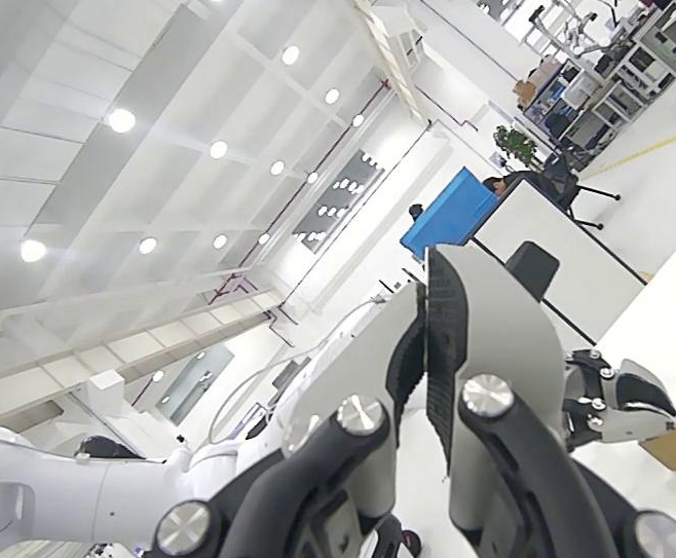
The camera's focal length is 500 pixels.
Input: What's the depth of the spot at pixel 534,228 in this frame (centimeters)? Return JSON.
Output: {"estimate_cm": 226}
Input: How much distance separates the camera from the spot at pixel 238,81 (centimeters)? Return JSON.
Output: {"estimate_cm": 474}
Input: From the spot at pixel 298,73, how far is the spot at pixel 114,383 (centimeters)? Return JSON.
Output: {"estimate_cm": 396}
Input: Tell me which of the spot at pixel 427,187 and the spot at pixel 417,21 is more distant from the lens. Return JSON.
Output: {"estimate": "spot at pixel 427,187"}
Input: How far is the spot at pixel 107,293 away from the spot at pixel 417,21 (centimeters)? Return JSON.
Output: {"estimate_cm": 445}
Input: I want to know how far the spot at pixel 238,81 is from the spot at pixel 534,228. I need it in centimeters. Return JSON.
Output: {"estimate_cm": 351}
Input: What's the depth to the spot at pixel 298,73 (centimeters)? Return JSON.
Output: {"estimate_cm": 543}
Input: Estimate how far from the lens the spot at pixel 107,293 is. I need it in centimeters. Return JSON.
Output: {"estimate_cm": 543}
